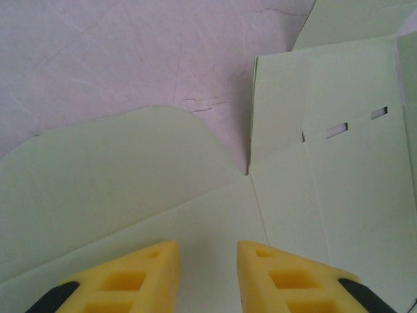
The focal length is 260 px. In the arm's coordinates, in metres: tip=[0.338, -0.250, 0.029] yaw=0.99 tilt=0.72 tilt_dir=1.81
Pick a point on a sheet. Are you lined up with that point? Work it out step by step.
Sheet: at (130, 176)
Where the gripper would land if it went straight down: (195, 248)
Offset right in the picture ≈ -0.026 m
Offset up in the picture ≈ 0.028 m
Picture right, in the arm's axes = (cos(yaw), sin(yaw)) = (cos(0.99), sin(0.99)) = (0.549, 0.836)
Picture up, in the arm's axes = (-sin(yaw), cos(yaw)) = (-0.836, 0.549)
Move = offset right * picture right + offset up * picture up = -0.026 * (0.549, 0.836) + 0.028 * (-0.836, 0.549) = (-0.038, -0.006) m
Target = tip + move = (0.338, -0.250) + (-0.038, -0.006) = (0.300, -0.256) m
Length of the move = sqrt((-0.038)^2 + (-0.006)^2) = 0.038 m
Lined up (within 0.02 m)? 0.038 >= 0.02, so no
